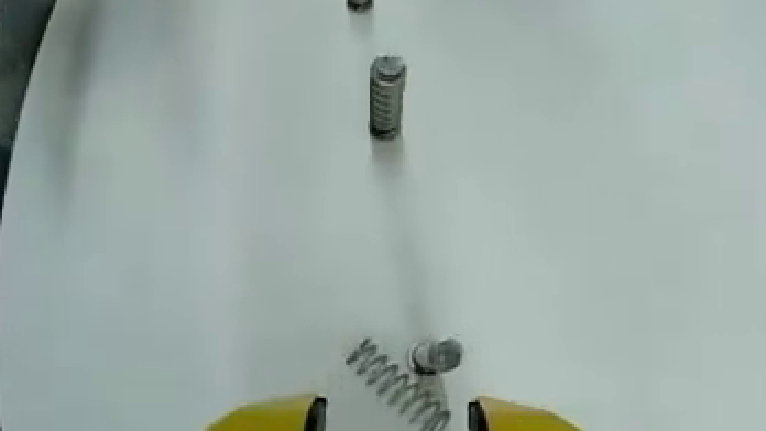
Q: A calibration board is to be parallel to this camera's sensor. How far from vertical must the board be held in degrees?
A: 71
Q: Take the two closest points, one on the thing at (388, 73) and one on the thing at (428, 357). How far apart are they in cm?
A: 10.2
